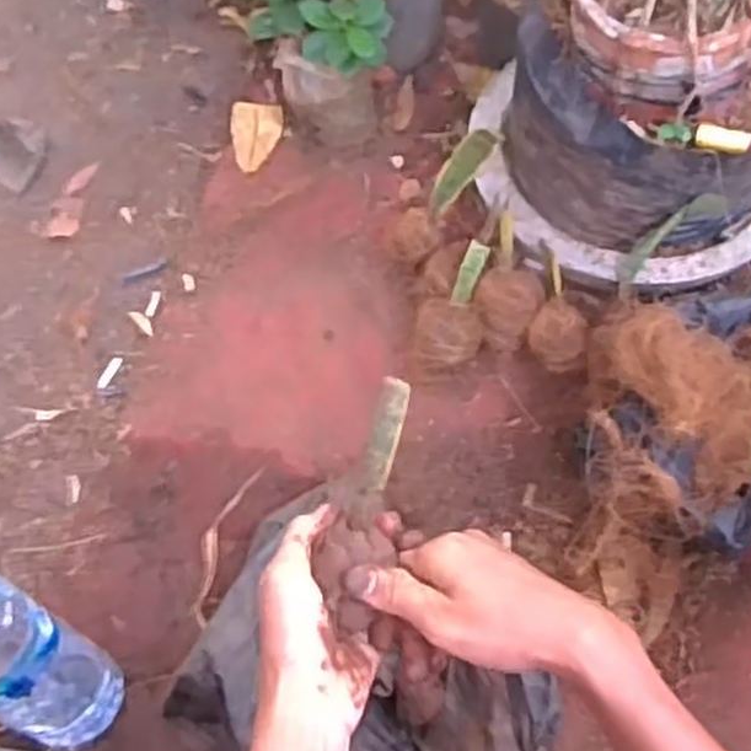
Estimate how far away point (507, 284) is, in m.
0.973
